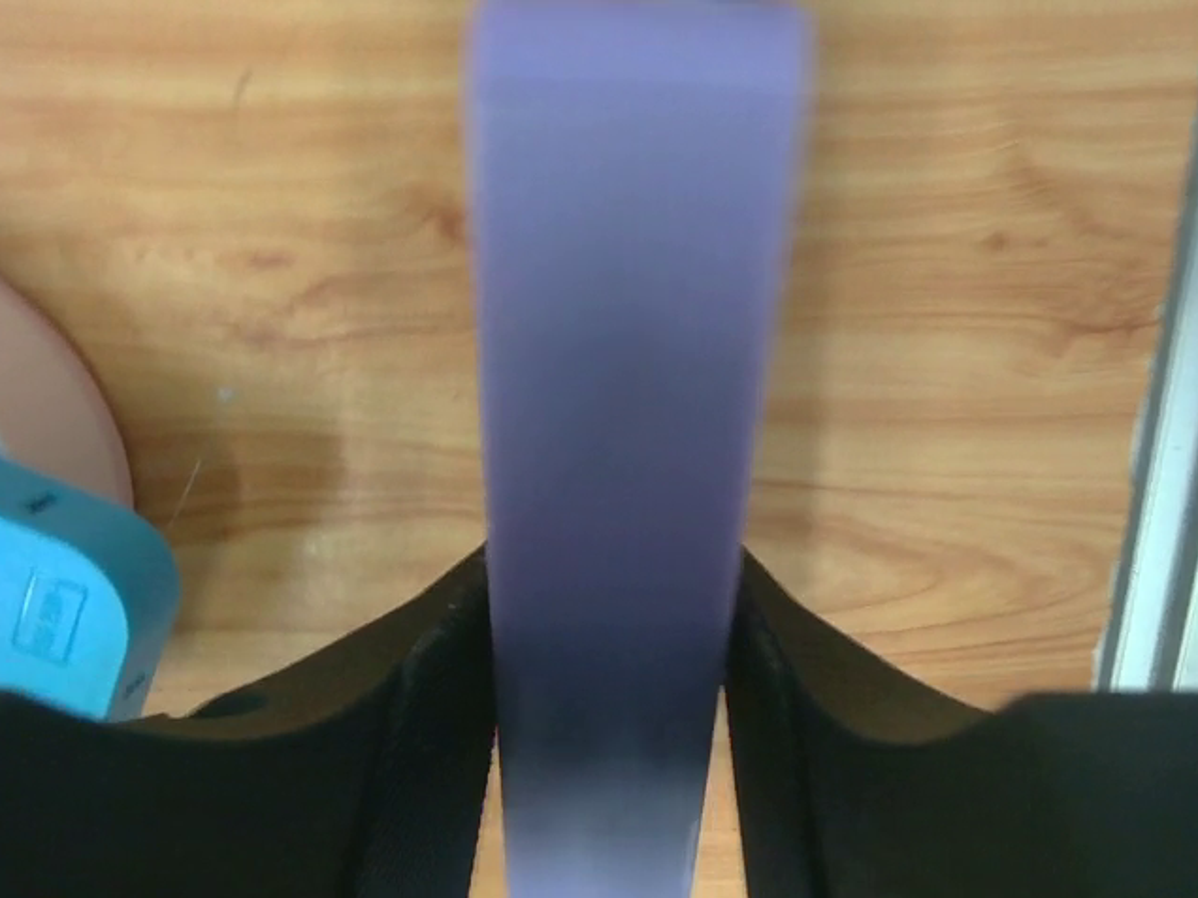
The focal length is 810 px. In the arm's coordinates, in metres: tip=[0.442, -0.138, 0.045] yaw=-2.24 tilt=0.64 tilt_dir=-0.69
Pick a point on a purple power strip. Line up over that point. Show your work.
Purple power strip: pixel (639, 98)
Spot straight below the gripper: (613, 553)
Offset right in the image ≈ 0.005 m
Offset up in the image ≈ 0.066 m
Image right, in the arm's axes = (cos(yaw), sin(yaw)) = (cos(-2.24), sin(-2.24)) = (-0.620, -0.784)
Image up, in the arm's axes = (-sin(yaw), cos(yaw)) = (0.784, -0.620)
Move = offset right × image right + offset up × image up = 0.005 × (-0.620, -0.784) + 0.066 × (0.784, -0.620) = (0.049, -0.045) m
Goal = tip + move = (0.442, -0.138) + (0.049, -0.045) = (0.491, -0.183) m
Length of the move = √(0.049² + (-0.045)²) = 0.067 m
Already lined up (within 0.02 m)? 0.067 ≥ 0.02, so no
